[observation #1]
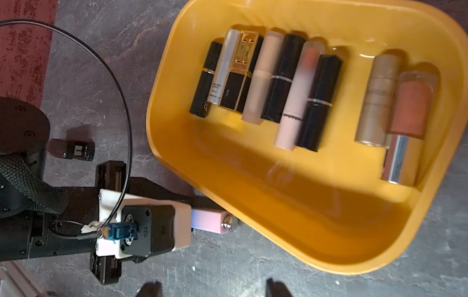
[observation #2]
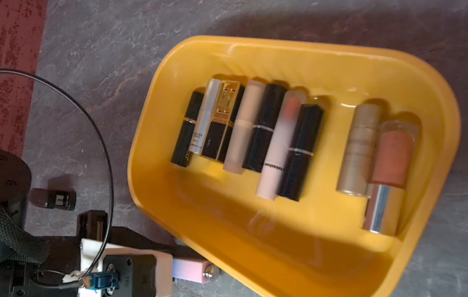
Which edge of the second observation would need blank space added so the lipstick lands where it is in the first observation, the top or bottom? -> Bottom
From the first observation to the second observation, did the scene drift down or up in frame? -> Down
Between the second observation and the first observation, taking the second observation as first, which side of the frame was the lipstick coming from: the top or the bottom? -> The bottom
